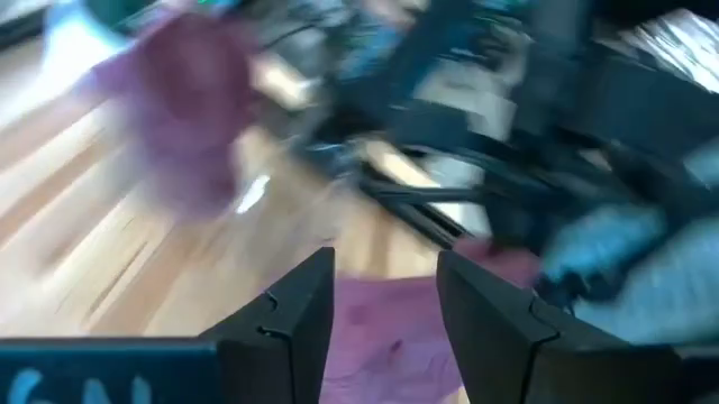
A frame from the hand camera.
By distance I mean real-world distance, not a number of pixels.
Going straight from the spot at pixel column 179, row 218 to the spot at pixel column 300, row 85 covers 0.375 m.
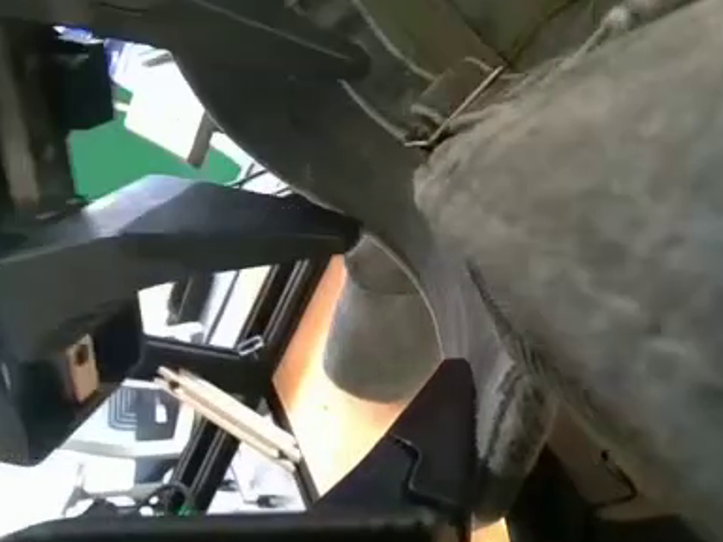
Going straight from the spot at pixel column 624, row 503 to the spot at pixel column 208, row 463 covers 0.675 m.
